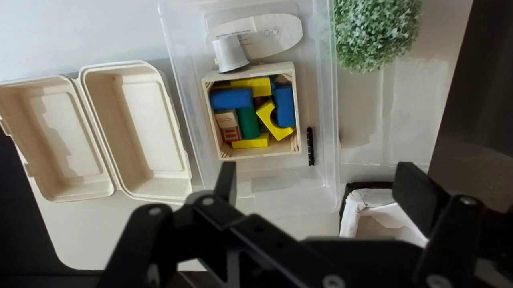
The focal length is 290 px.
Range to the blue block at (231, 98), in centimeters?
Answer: 43.2 cm from the camera.
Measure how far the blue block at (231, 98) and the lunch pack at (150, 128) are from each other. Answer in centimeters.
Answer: 17.1 cm or so.
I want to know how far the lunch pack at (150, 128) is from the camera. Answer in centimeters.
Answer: Maybe 50.9 cm.
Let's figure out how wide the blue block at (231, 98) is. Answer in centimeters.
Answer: 2.9 cm or so.
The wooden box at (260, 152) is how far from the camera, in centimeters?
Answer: Close to 47.7 cm.
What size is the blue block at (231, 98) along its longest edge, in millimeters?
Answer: close to 62 mm
